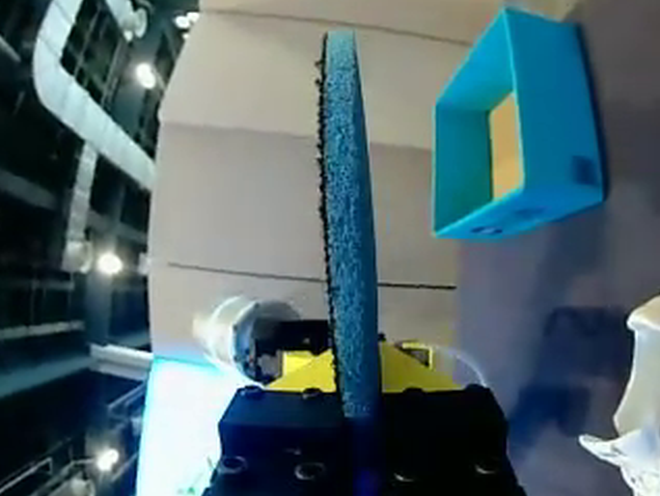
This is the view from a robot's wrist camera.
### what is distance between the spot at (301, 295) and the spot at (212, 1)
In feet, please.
5.4

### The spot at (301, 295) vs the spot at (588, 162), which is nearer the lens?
spot at (588, 162)

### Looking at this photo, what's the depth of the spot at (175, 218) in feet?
6.6

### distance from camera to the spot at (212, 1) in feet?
6.8

